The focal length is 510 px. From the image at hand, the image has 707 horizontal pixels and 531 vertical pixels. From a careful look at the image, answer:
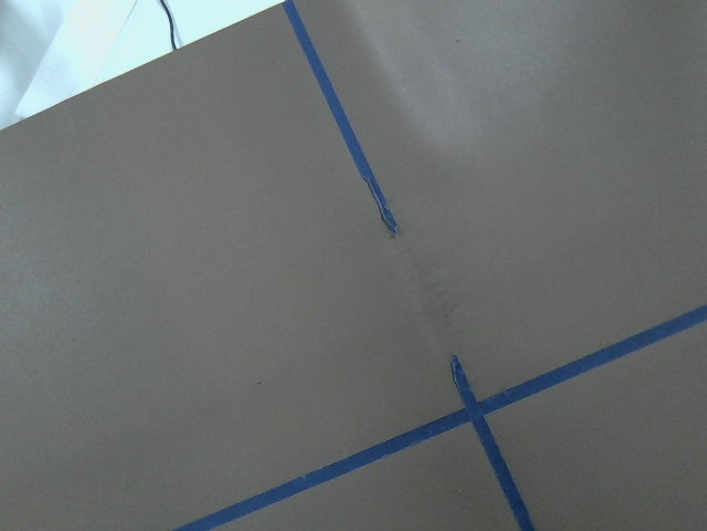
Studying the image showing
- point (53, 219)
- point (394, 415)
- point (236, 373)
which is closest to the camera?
point (394, 415)

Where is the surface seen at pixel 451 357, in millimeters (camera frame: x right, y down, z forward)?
(73, 67, 385)

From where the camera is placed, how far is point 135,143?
470 mm

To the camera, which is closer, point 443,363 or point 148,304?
point 443,363

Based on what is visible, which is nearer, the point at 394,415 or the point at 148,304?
the point at 394,415

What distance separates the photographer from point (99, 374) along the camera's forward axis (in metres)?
0.422

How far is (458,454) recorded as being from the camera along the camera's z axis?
369mm

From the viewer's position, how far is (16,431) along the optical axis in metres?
0.421

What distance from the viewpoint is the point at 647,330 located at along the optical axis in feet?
1.213

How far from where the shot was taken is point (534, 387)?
372 millimetres

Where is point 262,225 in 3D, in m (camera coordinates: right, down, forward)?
(-0.077, -0.037, 0.433)

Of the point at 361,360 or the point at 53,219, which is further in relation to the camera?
the point at 53,219

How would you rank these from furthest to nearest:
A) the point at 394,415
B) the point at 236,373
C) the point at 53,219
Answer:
the point at 53,219, the point at 236,373, the point at 394,415

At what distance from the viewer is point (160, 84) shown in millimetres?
482

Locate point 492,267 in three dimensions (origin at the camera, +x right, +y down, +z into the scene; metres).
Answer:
(0.107, -0.001, 0.397)

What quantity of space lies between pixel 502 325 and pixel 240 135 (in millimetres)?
275

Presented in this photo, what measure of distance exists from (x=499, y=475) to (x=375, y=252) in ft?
0.613

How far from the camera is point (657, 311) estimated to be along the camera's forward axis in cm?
37.2

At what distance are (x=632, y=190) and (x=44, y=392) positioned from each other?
1.638 feet

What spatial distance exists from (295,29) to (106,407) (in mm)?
369

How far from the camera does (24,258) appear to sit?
1.503 ft

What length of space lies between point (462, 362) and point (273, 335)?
5.83 inches

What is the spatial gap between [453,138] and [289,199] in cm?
14.6
